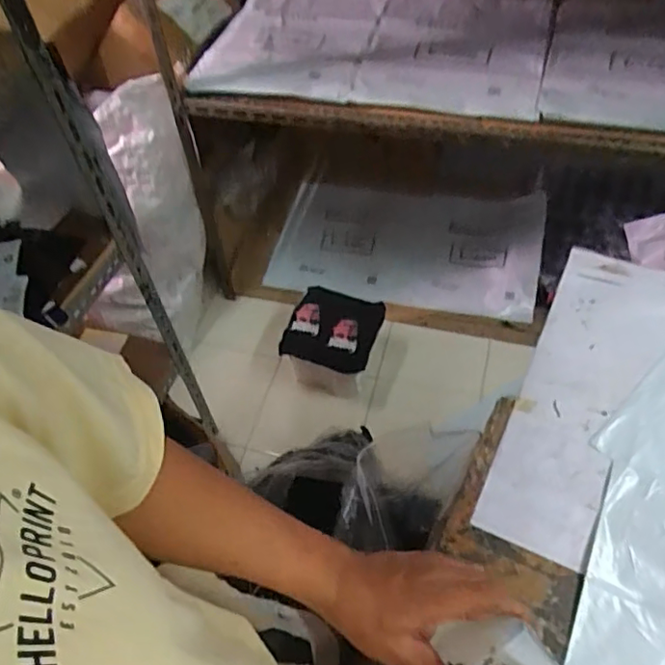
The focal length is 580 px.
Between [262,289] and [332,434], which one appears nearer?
[332,434]

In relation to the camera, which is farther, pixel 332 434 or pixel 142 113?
pixel 332 434

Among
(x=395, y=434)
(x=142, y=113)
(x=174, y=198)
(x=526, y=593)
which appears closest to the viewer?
(x=526, y=593)

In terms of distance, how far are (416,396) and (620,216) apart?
3.144 feet

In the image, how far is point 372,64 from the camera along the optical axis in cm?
145.3

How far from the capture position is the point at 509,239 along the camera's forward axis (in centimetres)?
195.6

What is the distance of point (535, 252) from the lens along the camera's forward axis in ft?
6.12

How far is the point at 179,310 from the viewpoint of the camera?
1718 millimetres

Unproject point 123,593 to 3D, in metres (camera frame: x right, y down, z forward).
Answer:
(-0.088, 0.110, 0.246)

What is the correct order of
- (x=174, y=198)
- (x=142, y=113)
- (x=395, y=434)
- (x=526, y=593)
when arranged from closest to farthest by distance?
(x=526, y=593) < (x=395, y=434) < (x=142, y=113) < (x=174, y=198)

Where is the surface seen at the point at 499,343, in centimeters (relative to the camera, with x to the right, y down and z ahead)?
(51.6, 3.4, 180.3)

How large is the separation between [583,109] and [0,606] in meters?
1.59

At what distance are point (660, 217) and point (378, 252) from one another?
2.973 ft

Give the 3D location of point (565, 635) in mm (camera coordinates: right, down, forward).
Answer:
(233, 303, 584)

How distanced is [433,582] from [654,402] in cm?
45.6

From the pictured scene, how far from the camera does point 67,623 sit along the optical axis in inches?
8.60

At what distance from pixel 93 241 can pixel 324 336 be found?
76.2cm

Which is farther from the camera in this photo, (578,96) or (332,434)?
(332,434)

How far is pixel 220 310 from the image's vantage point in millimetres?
1992

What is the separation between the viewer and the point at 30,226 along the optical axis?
40.71 inches

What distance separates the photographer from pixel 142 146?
143.9cm

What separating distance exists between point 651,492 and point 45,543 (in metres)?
0.64

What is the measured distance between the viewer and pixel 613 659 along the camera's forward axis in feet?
1.86
